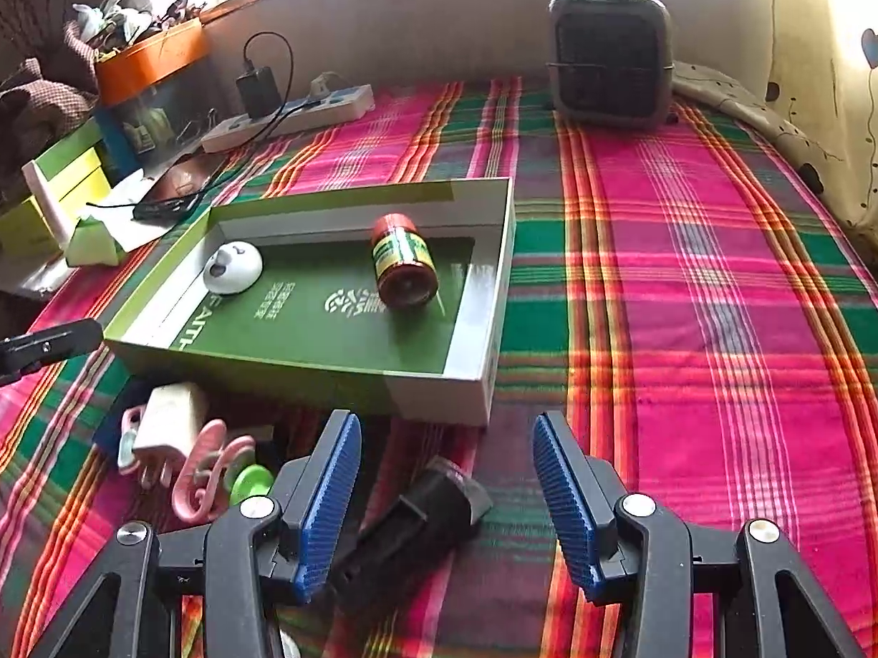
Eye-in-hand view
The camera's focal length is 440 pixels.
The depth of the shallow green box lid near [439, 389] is 16.8 cm.
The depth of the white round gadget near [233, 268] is 27.4 cm.
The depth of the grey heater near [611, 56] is 32.4 cm.
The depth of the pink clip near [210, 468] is 16.6 cm.
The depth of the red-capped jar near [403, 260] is 21.9 cm.
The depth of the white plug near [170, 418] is 17.4 cm.
